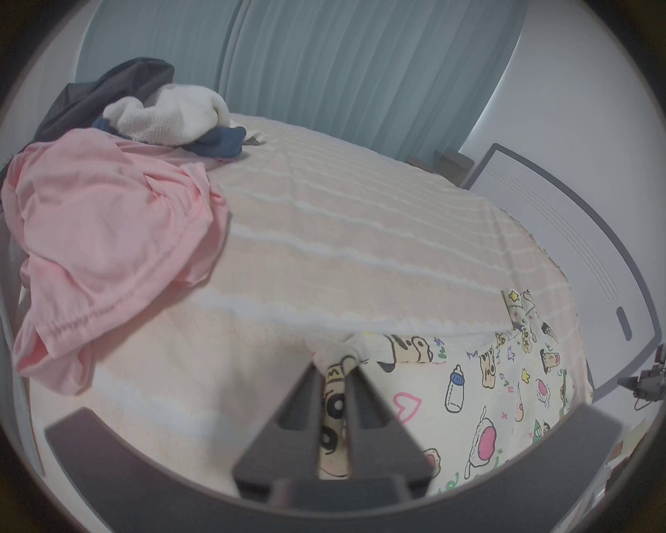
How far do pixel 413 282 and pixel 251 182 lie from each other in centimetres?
25.1

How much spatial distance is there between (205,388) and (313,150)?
547mm

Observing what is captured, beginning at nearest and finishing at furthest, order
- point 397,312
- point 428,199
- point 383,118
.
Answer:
point 397,312, point 428,199, point 383,118

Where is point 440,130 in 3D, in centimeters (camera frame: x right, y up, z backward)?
(84.0, 105.8, -106.3)

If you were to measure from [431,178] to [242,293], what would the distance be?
39.41 inches

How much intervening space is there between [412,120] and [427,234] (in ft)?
3.971

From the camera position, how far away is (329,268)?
167mm

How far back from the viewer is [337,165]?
0.417 m

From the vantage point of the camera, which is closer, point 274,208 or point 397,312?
point 397,312

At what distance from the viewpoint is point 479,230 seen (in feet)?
1.562

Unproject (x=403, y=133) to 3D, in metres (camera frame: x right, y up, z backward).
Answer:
(0.500, 0.935, -1.034)

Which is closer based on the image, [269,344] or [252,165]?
[269,344]

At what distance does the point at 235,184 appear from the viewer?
213 mm

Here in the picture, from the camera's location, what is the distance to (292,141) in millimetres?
464

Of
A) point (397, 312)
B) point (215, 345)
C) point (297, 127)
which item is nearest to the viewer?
point (215, 345)

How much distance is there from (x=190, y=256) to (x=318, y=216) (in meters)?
0.155

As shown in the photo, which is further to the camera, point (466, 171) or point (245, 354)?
point (466, 171)

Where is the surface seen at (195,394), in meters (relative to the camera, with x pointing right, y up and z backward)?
(-0.075, -0.070, -0.070)

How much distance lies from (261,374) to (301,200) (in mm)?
211

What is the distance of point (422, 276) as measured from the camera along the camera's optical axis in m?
0.209

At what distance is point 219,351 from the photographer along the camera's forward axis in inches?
3.58

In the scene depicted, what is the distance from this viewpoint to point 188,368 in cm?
7.7

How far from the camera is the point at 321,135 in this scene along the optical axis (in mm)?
714
